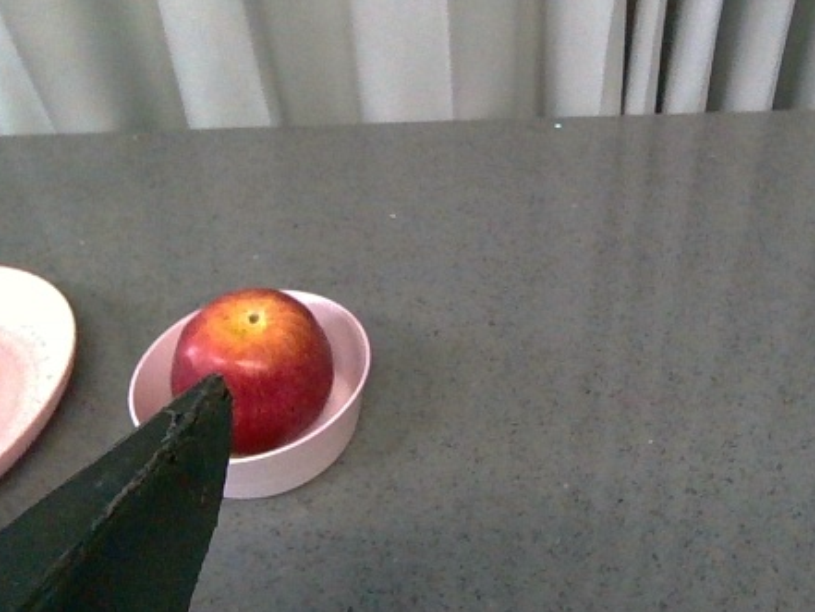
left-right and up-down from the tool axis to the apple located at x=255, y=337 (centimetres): 11.5 to the left, 15.3 down
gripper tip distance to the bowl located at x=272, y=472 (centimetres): 29.0
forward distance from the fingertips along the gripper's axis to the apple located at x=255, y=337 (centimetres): 20.6
